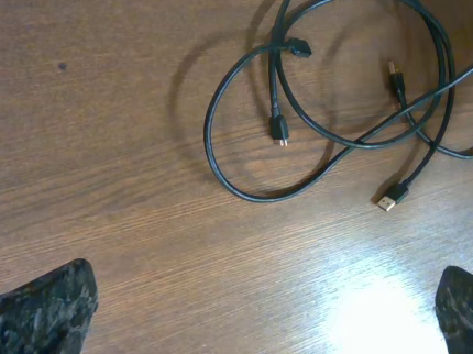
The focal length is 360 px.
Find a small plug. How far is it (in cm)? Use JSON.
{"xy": [278, 124], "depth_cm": 31.1}
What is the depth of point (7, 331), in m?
0.06
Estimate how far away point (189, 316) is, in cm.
28.9
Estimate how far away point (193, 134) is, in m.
0.29
